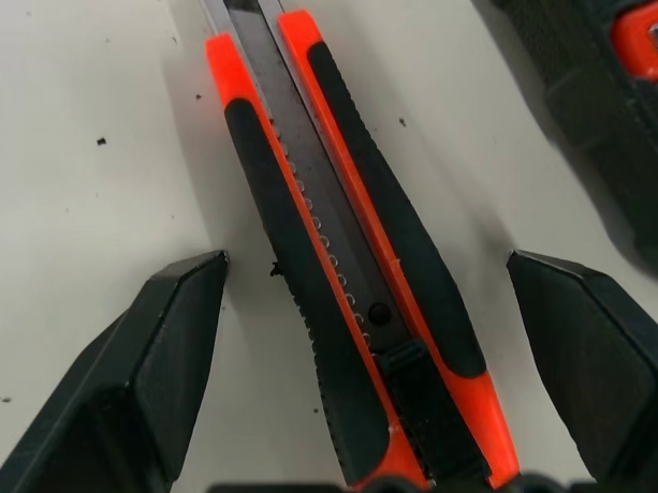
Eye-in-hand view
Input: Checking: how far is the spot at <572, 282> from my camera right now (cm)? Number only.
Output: 7.6
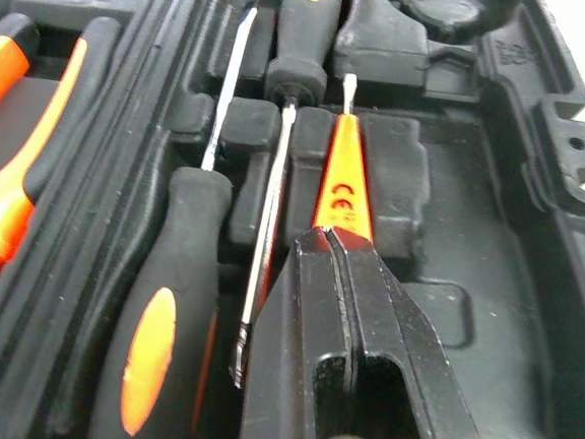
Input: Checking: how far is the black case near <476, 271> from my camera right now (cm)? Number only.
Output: 12.2
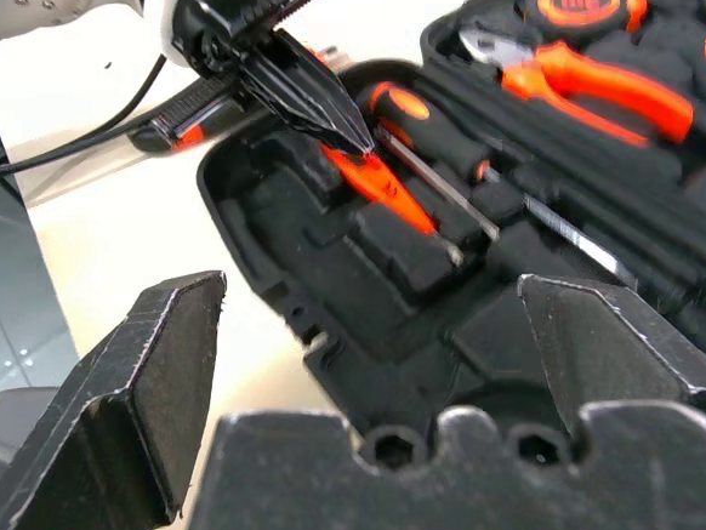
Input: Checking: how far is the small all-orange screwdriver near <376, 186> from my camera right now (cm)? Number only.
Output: 22.9
